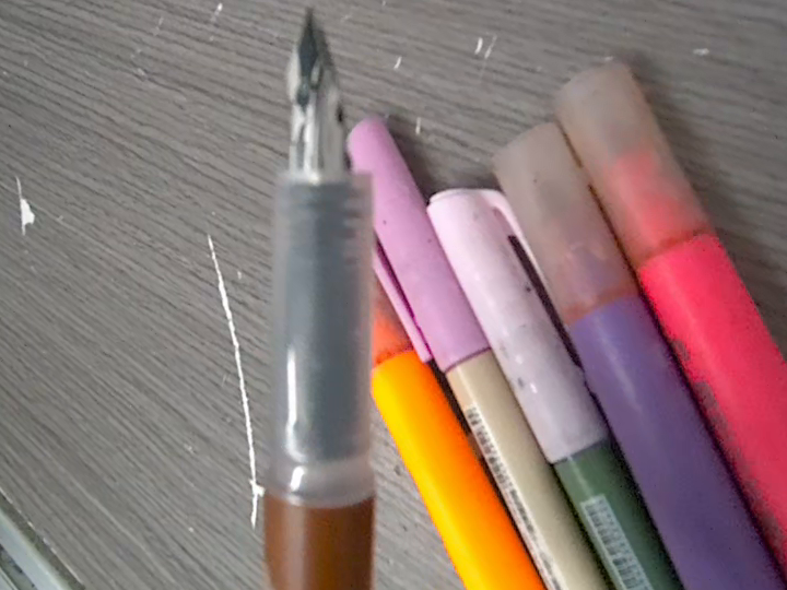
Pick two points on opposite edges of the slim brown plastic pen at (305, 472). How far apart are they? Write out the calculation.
Actual size ~ 1.0 cm
Edge pixels: (267, 472), (372, 472)
Size in the image = 372 - 267 = 105 px
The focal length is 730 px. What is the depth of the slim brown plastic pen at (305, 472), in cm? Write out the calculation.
Distance from the camera = focal length * actual size / size in the image = 730 * 1.0 / 105 = 7.0 cm
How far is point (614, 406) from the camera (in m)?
0.14
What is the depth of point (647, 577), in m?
0.14
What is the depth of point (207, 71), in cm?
22.1
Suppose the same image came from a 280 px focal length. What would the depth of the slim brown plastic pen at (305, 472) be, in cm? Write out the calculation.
Distance from the camera = focal length * actual size / size in the image = 280 * 1.0 / 105 = 2.7 cm
